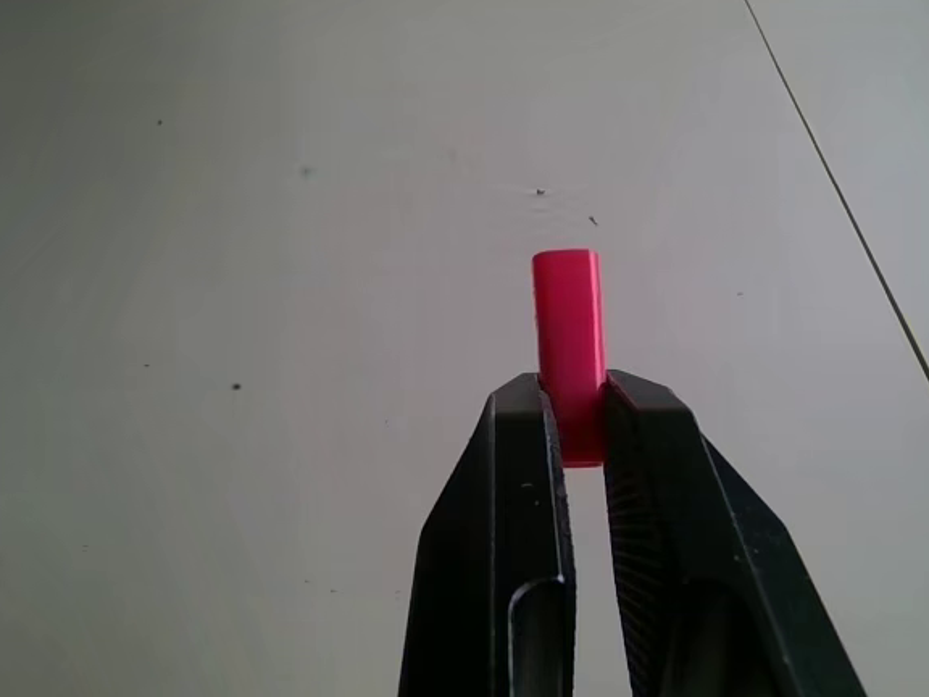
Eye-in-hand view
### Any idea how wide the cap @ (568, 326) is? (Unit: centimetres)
1.0

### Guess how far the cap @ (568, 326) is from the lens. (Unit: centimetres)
9.6

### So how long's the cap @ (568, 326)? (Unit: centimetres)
3.3

